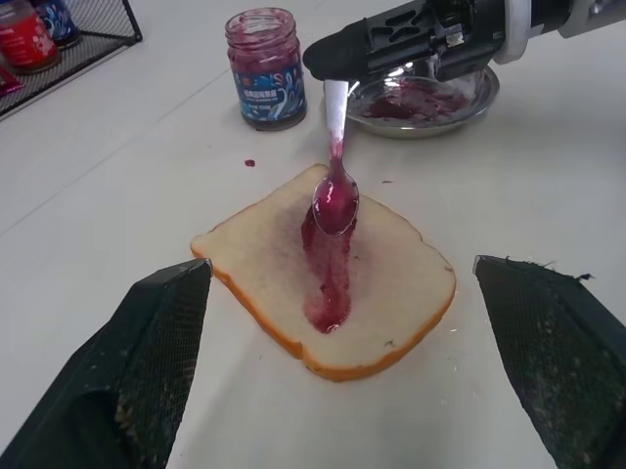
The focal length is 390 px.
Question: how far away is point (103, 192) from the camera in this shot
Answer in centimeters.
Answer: About 29.2 cm from the camera.

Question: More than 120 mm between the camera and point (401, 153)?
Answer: Yes

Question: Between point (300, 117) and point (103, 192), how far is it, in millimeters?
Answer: Approximately 166 mm.

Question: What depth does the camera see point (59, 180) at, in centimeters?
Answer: The camera is 30.9 cm from point (59, 180).

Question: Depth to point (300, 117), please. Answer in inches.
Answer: 12.9 in or so.

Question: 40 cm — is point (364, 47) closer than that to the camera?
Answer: Yes

